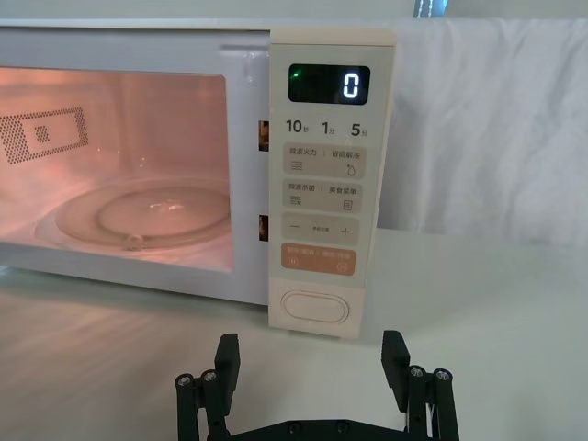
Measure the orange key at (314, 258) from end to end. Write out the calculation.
Actual span ≈ 5.9 cm
Edge pixels: (281, 254), (355, 263)
Span in the image = √((355 - 281)² + (263 - 254)²) = 75 px
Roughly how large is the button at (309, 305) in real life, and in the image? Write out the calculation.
Actual span ≈ 5.6 cm
Edge pixels: (282, 303), (348, 310)
Span in the image = √((348 - 282)² + (310 - 303)²) = 66 px
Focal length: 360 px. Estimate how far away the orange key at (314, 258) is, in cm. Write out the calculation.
Depth = focal length · actual span / span in the image = 360 · 5.9 / 75 = 28.3 cm
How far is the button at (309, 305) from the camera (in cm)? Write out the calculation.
Depth = focal length · actual span / span in the image = 360 · 5.6 / 66 = 30.5 cm
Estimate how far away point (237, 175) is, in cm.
27.5
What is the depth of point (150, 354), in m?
0.306
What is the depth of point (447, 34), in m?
0.523
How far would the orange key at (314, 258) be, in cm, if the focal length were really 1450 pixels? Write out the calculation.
Depth = focal length · actual span / span in the image = 1450 · 5.9 / 75 = 114.1 cm
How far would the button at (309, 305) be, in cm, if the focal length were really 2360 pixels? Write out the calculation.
Depth = focal length · actual span / span in the image = 2360 · 5.6 / 66 = 200.2 cm
